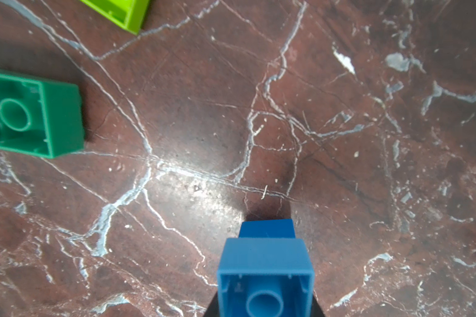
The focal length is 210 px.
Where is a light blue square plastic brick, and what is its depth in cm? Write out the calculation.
Location: (266, 272)
Edges: (218, 292), (312, 292)
Span in the image = 312 - 218 = 94 px
Actual span ≈ 3.2 cm
Depth = focal length · actual span / span in the image = 210 · 3.2 / 94 = 7.1 cm
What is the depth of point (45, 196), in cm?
12.8
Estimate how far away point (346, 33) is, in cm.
10.2
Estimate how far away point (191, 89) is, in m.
0.11
